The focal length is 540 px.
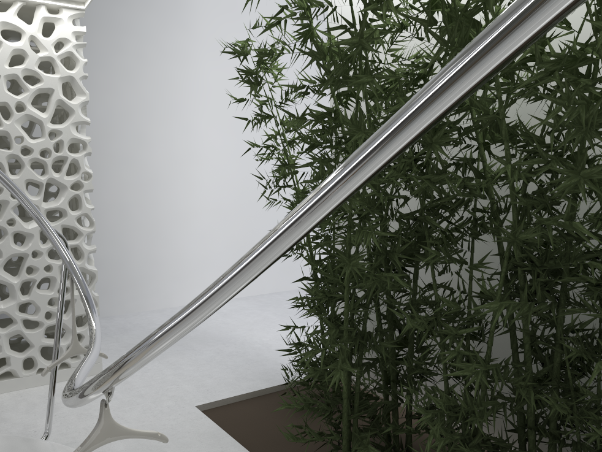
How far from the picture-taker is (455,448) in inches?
92.9

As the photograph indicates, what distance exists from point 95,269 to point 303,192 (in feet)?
6.92

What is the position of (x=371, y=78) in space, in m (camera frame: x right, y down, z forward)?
(0.29, -0.60, 2.19)

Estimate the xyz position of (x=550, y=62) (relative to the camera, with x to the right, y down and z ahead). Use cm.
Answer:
(94, -61, 203)

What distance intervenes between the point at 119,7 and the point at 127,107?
1.26 meters

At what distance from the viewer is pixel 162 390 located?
4.34 metres

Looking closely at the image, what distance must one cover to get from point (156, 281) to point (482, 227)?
5592 mm

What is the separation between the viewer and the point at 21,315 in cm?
441

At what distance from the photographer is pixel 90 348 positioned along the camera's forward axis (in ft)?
8.89

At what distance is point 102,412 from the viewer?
5.30 ft

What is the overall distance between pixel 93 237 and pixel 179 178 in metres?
1.38

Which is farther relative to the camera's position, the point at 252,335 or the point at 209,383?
the point at 252,335

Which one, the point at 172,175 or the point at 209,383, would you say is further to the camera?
the point at 172,175

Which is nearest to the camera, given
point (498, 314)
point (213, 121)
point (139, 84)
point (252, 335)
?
point (498, 314)

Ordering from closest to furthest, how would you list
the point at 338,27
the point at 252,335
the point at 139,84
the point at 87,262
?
the point at 338,27
the point at 87,262
the point at 252,335
the point at 139,84

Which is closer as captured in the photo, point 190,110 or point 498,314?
point 498,314

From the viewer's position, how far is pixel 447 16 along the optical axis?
2.58 meters

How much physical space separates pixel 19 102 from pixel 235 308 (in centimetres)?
384

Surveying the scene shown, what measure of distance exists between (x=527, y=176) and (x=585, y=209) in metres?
0.75

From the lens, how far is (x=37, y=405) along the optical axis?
161 inches

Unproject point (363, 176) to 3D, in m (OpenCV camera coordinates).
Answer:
(0.11, -0.09, 0.98)

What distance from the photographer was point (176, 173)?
7.42 meters

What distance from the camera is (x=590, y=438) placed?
2144 mm
